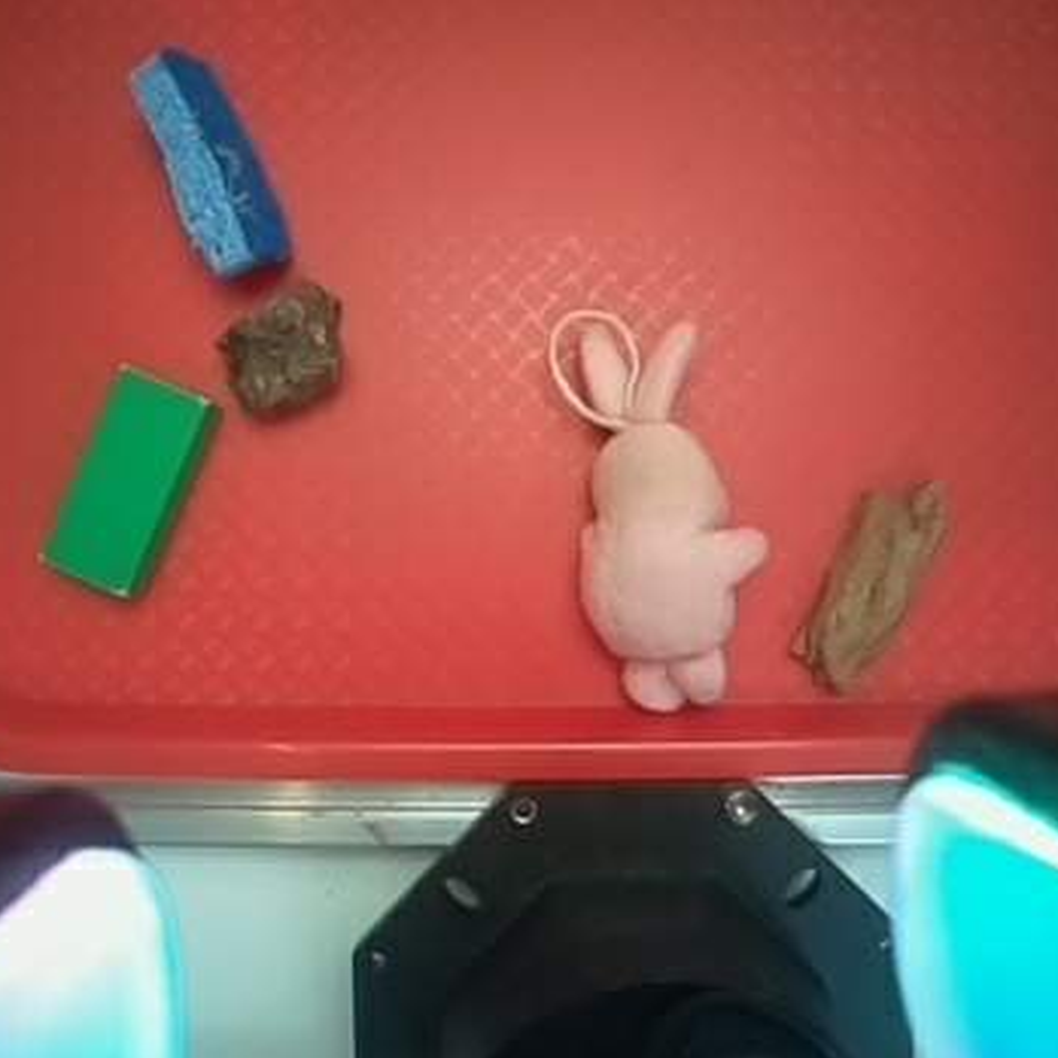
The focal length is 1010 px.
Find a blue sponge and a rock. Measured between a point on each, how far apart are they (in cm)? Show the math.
Blue sponge: at (214, 162), depth ≈ 26.9 cm
Rock: at (281, 348), depth ≈ 27.0 cm
Difference in the image plane ≈ 5.4 cm
Depth difference = 27.0 - 26.9 = 0.1 cm
Distance = √(difference in the image plane² + depth difference²) = √(5.4² + 0.1²) = 5.4 cm
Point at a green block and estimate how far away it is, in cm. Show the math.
Pixel: (129, 478)
Opposite edges: (85, 585), (172, 384)
Size in pixels = √((172 - 85)² + (585 - 384)²) = 219 px
True size ≈ 6.1 cm
Distance = focal length × true size / size in pixels = 1010 × 6.1 / 219 = 28.1 cm
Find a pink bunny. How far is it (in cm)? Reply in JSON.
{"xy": [655, 527], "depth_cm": 26.3}
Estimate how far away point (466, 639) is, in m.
0.29
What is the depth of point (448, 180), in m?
0.30
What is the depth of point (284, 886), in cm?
28.8
